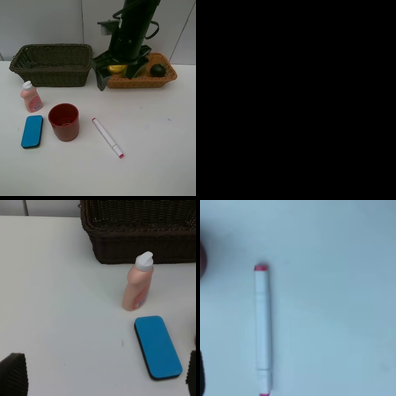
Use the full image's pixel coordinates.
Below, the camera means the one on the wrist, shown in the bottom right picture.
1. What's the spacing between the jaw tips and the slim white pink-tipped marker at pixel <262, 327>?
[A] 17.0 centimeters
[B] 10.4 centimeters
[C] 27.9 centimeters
A
